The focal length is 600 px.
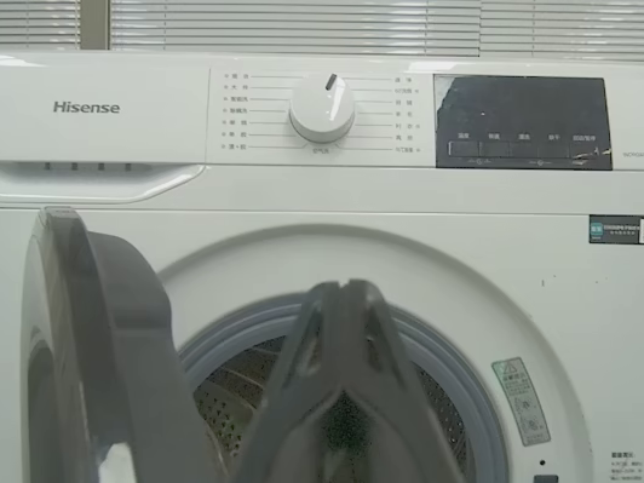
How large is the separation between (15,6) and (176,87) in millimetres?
938

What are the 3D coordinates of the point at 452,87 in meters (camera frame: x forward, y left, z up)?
(0.495, -0.112, 0.131)

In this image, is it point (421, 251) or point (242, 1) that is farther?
point (242, 1)

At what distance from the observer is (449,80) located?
0.496 m

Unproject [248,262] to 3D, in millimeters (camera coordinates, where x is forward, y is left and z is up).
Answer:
(511, 62, -18)

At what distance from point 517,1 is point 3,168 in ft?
3.574

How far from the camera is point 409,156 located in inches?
19.41

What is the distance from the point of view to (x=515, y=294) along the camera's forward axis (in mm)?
502

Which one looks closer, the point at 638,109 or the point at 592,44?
the point at 638,109

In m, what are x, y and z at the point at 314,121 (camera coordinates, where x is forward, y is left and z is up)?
(0.477, 0.006, 0.097)

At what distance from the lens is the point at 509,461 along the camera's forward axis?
0.536 metres

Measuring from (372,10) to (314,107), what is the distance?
83.1 cm

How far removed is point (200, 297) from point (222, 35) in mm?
854

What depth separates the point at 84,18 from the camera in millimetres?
1197

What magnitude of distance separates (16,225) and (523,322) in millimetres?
437

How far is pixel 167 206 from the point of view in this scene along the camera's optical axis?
1.614ft

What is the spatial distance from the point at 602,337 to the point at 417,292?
164 mm

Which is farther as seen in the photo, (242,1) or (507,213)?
(242,1)

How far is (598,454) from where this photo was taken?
0.514m

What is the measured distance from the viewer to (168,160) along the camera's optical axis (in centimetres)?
48.9

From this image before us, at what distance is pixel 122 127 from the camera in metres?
0.489
